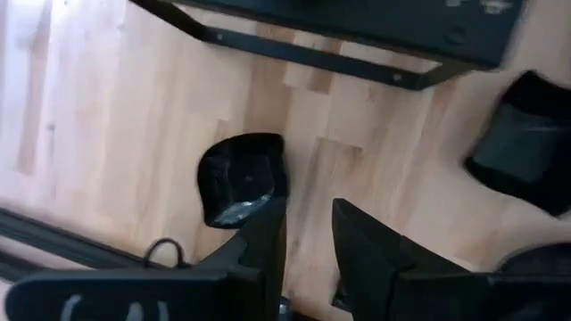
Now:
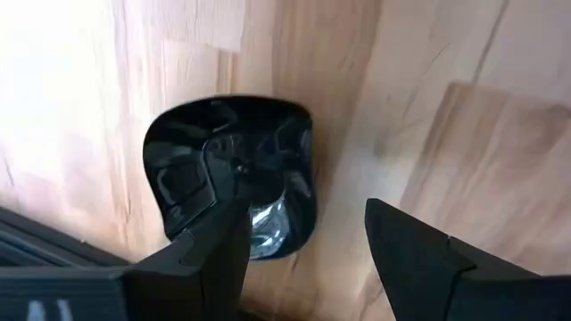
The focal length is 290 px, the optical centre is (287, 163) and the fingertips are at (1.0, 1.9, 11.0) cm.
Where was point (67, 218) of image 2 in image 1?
[91, 224]
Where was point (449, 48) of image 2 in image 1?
[315, 122]
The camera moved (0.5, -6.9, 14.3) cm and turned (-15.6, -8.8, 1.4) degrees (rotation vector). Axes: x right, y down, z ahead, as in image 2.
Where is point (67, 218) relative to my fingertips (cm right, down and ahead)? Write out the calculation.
Same point in image 1: (91, 224)
Lens distortion: small
Corrected for the turn = (91, 224) rotated by (15.6, 8.8, -1.4) degrees = (154, 146)
Parallax in x = 154 − 67 = 87 px
Pixels from centre = 154 − 287 = -133 px
Depth = (focal length × move right − pixels from centre × move ahead) ÷ parallax = (290 × 0.5 − (-133) × 14.3) ÷ 87 = (145 − (-1901.9)) ÷ 87 = 2046.9 ÷ 87 = 23.5 cm
Right of the camera ≈ -18.1 cm
Down from the camera ≈ 4.6 cm
Offset = (right, down, depth) − fingertips = (-18.1, 4.6, 23.5) − (1.0, 1.9, 11.0) = (-19.1, 2.7, 12.5) cm
Between the fingers? no
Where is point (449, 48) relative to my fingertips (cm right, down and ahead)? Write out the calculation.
Same point in image 1: (315, 122)
Lens distortion: small
Corrected for the turn = (315, 122) rotated by (15.6, 8.8, -1.4) degrees = (363, 32)
Parallax in x = 363 − 449 = -86 px
Pixels from centre = 363 − 287 = 76 px
Depth = (focal length × move right − pixels from centre × move ahead) ÷ parallax = (290 × 0.5 − 76 × 14.3) ÷ (-86) = (145 − 1086.8) ÷ (-86) = -941.8 ÷ (-86) = 11.0 cm
Right of the camera = (x − centre x) × depth ÷ focal length = (449 − 287) × 11.0 ÷ 290 = 6.1 cm
Down from the camera = (y − centre y) × depth ÷ focal length = (48 − 163) × 11.0 ÷ 290 = -4.4 cm
Offset = (right, down, depth) − fingertips = (6.1, -4.4, 11.0) − (1.0, 1.9, 11.0) = (5.1, -6.3, 0.0) cm
Between the fingers? no
